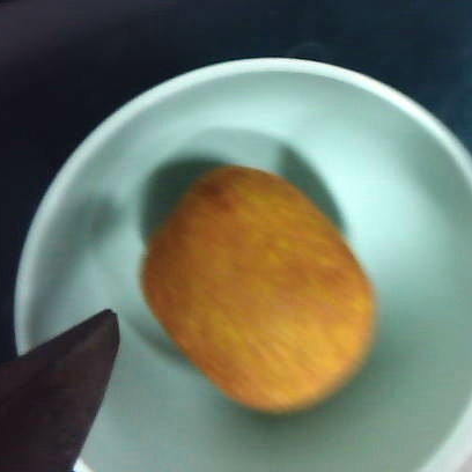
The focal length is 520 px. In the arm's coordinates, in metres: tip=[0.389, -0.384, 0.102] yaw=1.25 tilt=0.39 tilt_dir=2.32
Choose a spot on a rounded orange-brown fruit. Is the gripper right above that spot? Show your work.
Rounded orange-brown fruit: at (257, 287)
Spot straight below the gripper: (304, 303)
Gap right in the picture ≈ -0.013 m
Gap up in the picture ≈ 0.005 m
Picture right, in the arm's axes = (cos(yaw), sin(yaw)) = (cos(1.25), sin(1.25)) = (0.315, 0.949)
Picture up, in the arm's axes = (-sin(yaw), cos(yaw)) = (-0.949, 0.315)
Move = gap right * picture right + gap up * picture up = -0.013 * (0.315, 0.949) + 0.005 * (-0.949, 0.315) = (-0.009, -0.011) m
New position = tip + move = (0.389, -0.384) + (-0.009, -0.011) = (0.380, -0.395) m
Length of the move = sqrt((-0.009)^2 + (-0.011)^2) = 0.014 m
Lined up (within 0.02 m)? 0.014 < 0.02, so yes
